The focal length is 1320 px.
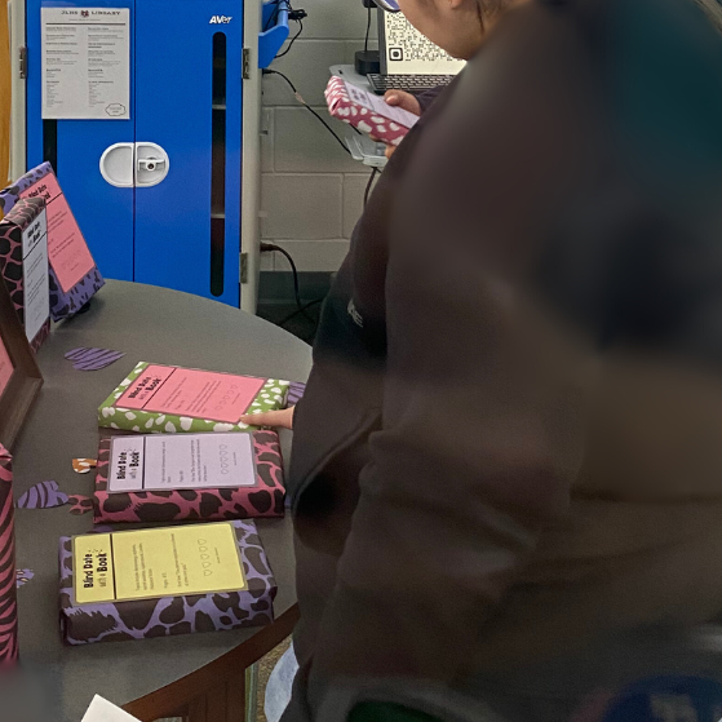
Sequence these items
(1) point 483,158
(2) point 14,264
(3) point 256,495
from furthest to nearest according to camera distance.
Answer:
(2) point 14,264 → (3) point 256,495 → (1) point 483,158

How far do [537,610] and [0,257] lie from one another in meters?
0.69

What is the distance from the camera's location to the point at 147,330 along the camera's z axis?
4.57 feet

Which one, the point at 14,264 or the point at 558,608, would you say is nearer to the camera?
the point at 558,608

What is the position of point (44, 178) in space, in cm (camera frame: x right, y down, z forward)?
(-32, -18, 130)

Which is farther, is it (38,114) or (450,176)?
(38,114)

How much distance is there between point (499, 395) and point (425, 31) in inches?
8.0

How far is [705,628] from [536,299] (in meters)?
0.24

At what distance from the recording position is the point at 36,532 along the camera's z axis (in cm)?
98

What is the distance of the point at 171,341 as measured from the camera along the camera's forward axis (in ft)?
4.47

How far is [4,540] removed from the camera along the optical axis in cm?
79

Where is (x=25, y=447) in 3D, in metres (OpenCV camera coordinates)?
(-0.29, 0.07, 1.11)

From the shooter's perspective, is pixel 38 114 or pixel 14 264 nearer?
pixel 14 264

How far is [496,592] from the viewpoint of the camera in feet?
2.25

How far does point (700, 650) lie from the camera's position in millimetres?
746

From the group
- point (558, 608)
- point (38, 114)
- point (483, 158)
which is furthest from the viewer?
point (38, 114)

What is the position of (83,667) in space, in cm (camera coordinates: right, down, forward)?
(-18, 20, 84)

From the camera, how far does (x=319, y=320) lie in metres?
0.84

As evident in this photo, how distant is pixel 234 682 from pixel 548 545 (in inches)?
18.6

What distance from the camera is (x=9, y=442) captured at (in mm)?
1105

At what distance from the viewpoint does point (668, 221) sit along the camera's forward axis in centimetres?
62

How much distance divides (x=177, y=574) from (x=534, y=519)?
0.33m

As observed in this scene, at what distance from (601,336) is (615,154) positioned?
9 cm
